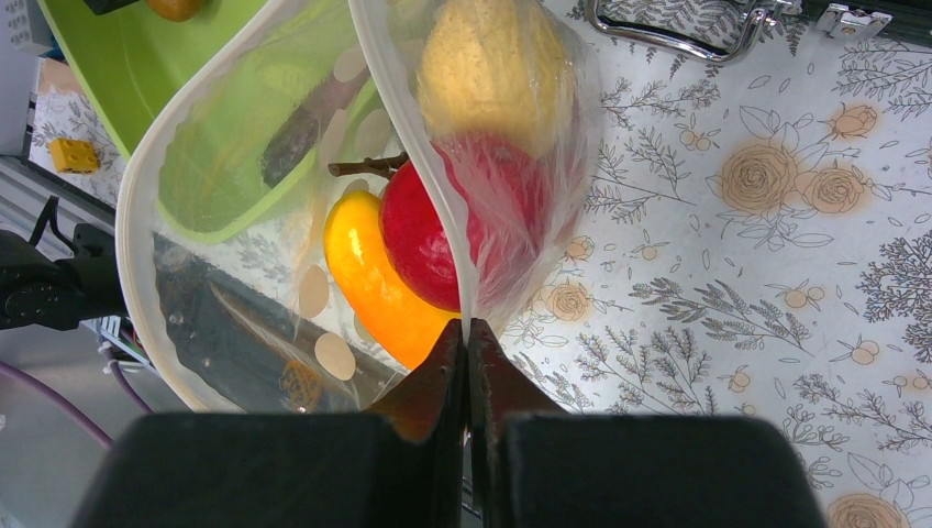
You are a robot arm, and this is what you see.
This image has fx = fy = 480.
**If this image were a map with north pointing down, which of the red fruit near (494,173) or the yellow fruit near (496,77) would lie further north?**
the red fruit

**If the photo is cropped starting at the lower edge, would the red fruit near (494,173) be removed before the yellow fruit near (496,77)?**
yes

